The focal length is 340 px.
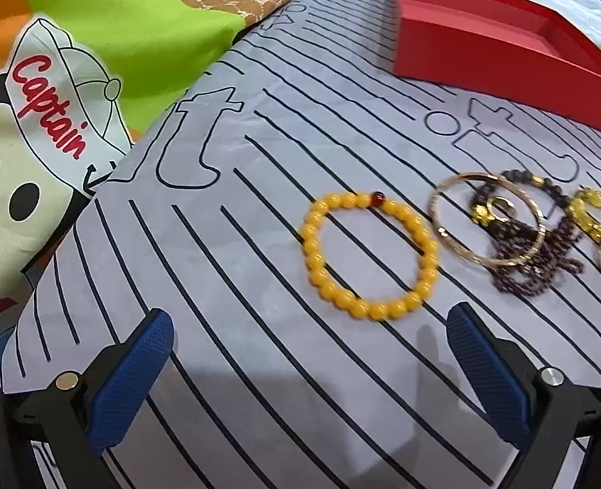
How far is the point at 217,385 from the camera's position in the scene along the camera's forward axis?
118 mm

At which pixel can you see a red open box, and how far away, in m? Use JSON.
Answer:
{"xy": [515, 45], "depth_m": 0.173}

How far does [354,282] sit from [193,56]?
221 millimetres

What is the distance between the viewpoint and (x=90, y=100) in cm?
19.0

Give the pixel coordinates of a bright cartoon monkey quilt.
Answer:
[6,100]

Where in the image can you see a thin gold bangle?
(444, 204)

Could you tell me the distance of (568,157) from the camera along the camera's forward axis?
0.18 metres

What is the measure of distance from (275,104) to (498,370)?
0.20 meters

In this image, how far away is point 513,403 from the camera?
6.4 centimetres

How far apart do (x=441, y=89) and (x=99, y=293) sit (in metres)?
0.26

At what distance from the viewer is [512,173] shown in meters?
0.17

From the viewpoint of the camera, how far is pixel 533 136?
0.19m

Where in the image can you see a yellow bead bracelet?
(422, 232)

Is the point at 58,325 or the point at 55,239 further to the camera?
the point at 55,239

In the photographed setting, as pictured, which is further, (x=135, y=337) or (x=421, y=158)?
(x=421, y=158)

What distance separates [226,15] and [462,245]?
0.27 meters

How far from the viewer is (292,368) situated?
12.2 cm

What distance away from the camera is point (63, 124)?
0.596 feet

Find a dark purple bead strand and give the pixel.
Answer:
(534, 276)

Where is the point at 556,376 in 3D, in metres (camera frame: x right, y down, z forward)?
(0.065, 0.036, 0.063)

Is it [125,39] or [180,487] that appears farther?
[125,39]

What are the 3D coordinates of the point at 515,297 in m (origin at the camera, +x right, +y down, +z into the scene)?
(0.099, 0.027, 0.133)
